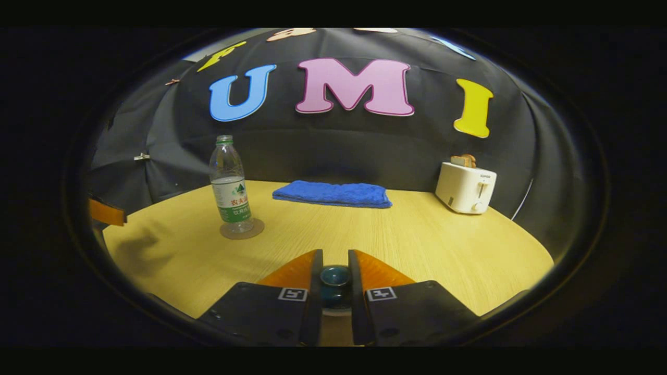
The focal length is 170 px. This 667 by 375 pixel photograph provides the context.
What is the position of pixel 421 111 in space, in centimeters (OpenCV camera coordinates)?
(29.1, -30.6, 44.0)

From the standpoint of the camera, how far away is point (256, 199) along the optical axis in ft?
1.630

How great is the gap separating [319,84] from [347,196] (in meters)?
0.443

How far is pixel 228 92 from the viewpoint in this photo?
1.586ft

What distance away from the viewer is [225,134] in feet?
1.913

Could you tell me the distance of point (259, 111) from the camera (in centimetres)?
52.8

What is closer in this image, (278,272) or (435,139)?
(278,272)

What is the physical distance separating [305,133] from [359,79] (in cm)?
29.1

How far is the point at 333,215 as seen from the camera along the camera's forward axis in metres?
0.409

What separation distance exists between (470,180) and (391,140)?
29.9 cm

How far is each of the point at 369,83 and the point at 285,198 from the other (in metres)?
0.514

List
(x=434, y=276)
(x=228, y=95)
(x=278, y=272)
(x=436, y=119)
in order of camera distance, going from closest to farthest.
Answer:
(x=278, y=272)
(x=434, y=276)
(x=436, y=119)
(x=228, y=95)

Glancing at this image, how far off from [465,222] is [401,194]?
0.271 metres

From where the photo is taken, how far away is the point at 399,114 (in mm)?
460

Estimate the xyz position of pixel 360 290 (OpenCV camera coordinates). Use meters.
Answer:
(0.014, 0.062, 0.076)

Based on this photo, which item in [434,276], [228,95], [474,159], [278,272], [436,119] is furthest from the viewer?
[228,95]

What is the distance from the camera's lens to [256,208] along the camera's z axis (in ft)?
1.399

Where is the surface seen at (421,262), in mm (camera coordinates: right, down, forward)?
(141, 129, 220)

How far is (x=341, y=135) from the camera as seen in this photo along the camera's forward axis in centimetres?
53.8

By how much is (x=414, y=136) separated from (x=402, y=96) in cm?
16.2

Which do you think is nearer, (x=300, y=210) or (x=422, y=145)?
(x=300, y=210)

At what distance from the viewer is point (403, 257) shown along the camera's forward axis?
241 millimetres

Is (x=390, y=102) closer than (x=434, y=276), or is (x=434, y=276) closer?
(x=434, y=276)
